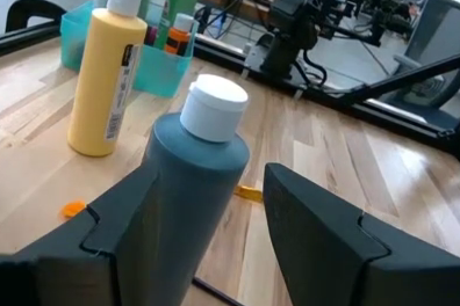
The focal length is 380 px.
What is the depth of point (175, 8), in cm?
64.3
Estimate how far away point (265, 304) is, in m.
0.29
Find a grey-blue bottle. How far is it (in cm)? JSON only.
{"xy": [196, 152], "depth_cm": 16.8}
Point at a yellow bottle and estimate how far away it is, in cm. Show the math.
Pixel: (116, 30)
Endpoints: (82, 63), (133, 74)
Apparent span = sqrt((133 - 82)^2 + (74 - 63)^2) = 52 px
Physical span: about 4.8 cm
Depth = focal length * physical span / apparent span = 380 * 4.8 / 52 = 35.1 cm
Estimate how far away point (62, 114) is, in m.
0.45
